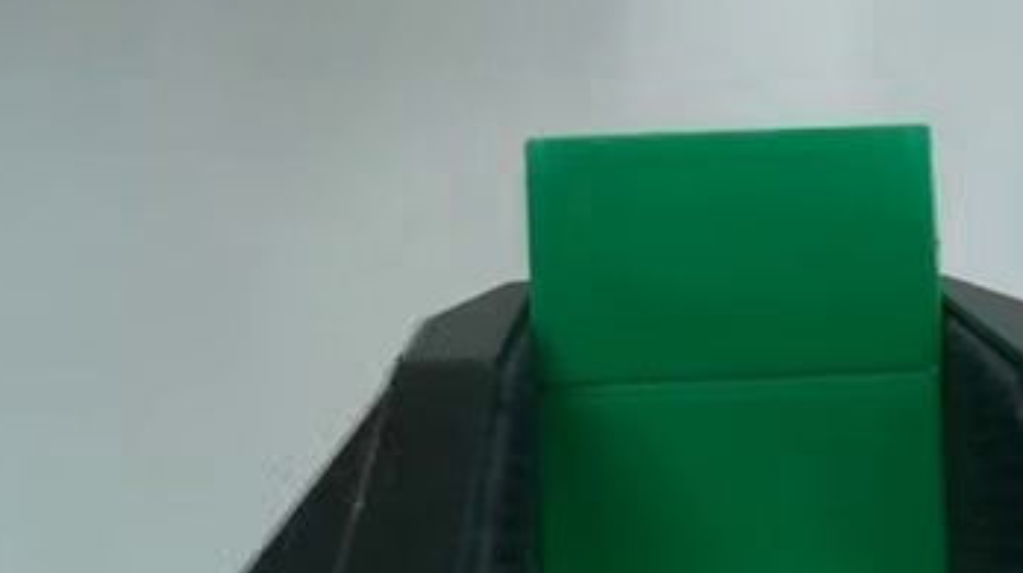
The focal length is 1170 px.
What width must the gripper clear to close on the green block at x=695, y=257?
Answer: ~1.8 cm.
